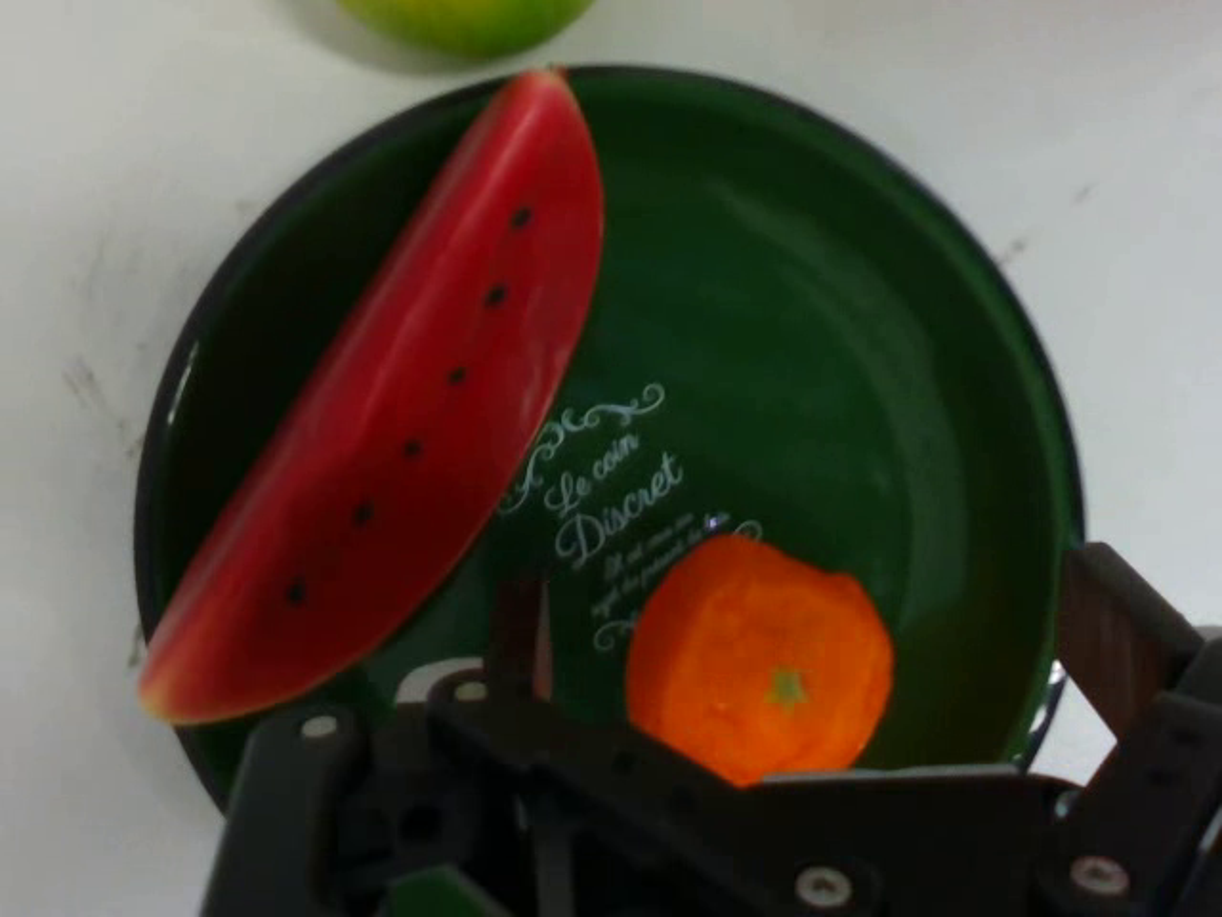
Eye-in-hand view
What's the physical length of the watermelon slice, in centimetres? 14.4 cm
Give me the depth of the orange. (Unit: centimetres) 25.0 cm
